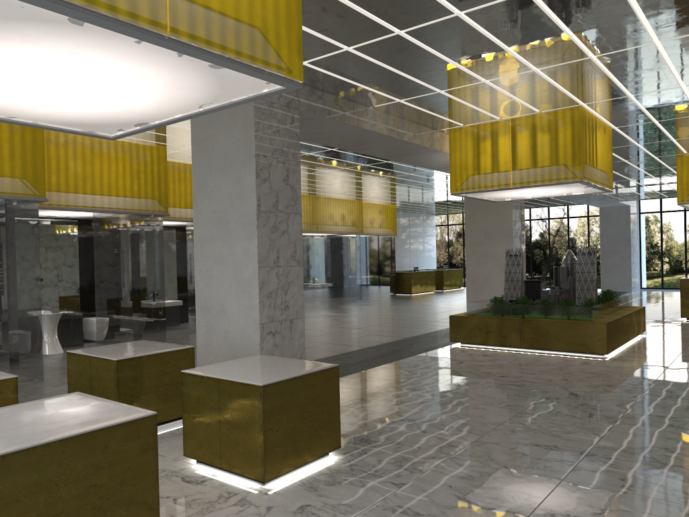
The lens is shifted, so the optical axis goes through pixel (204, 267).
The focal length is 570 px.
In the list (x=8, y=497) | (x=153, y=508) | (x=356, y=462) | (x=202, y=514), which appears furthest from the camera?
(x=356, y=462)

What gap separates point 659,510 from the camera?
5494 millimetres

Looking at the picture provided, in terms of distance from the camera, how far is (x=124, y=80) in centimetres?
523

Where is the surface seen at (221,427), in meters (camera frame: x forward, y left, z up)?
(6.59, -0.19, -1.84)

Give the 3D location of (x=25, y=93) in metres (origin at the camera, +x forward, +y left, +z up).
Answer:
(5.57, 1.73, 1.68)

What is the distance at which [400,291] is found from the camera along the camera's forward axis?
3826cm

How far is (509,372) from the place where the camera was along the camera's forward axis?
1210 cm

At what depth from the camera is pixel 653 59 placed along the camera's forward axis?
1024cm

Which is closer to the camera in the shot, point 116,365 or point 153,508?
point 153,508

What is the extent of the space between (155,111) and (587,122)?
12345 mm

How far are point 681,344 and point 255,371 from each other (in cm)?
1466

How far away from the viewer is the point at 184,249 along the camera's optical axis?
77.3ft

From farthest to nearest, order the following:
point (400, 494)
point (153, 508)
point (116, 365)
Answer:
point (116, 365), point (400, 494), point (153, 508)

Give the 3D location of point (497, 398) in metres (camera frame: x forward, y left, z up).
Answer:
(9.96, -5.06, -2.27)

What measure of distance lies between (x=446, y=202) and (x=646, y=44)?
1102 inches

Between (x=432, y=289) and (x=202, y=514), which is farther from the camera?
(x=432, y=289)

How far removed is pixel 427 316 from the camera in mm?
24009

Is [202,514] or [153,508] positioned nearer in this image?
[153,508]

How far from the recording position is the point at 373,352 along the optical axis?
15.1m

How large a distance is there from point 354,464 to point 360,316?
1839 centimetres

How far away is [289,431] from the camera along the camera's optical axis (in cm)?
648

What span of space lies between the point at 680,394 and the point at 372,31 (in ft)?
26.7

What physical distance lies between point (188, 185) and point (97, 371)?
12139mm
